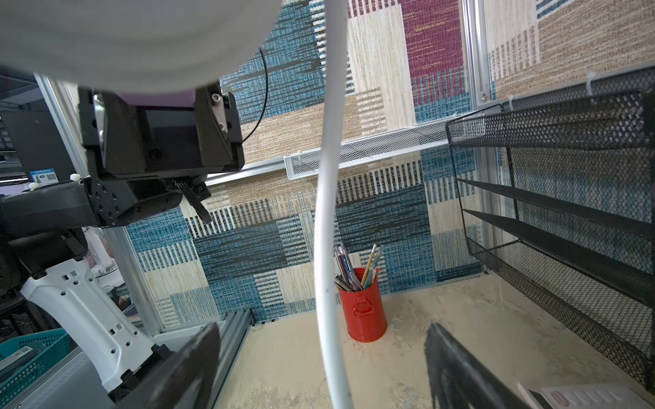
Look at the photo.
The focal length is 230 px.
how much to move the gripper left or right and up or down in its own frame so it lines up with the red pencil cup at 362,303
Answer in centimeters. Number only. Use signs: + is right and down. 7.8, 30.0
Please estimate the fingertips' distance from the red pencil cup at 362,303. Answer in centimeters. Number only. 41.6
